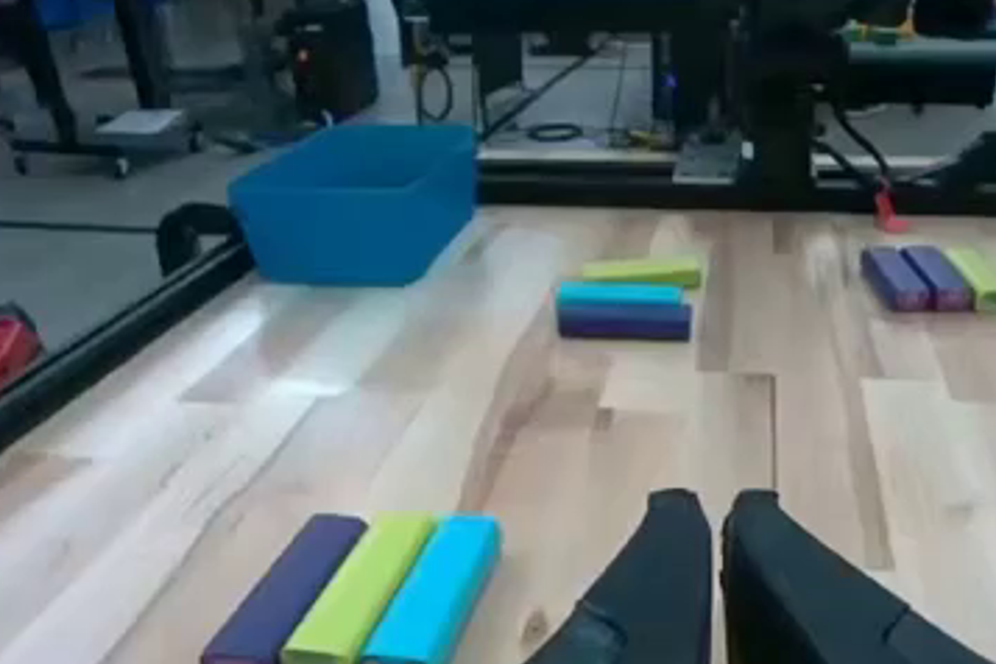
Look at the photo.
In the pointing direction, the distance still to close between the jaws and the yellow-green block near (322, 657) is 14.2 cm.
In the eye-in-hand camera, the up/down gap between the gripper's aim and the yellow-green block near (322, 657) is 12.7 cm down.
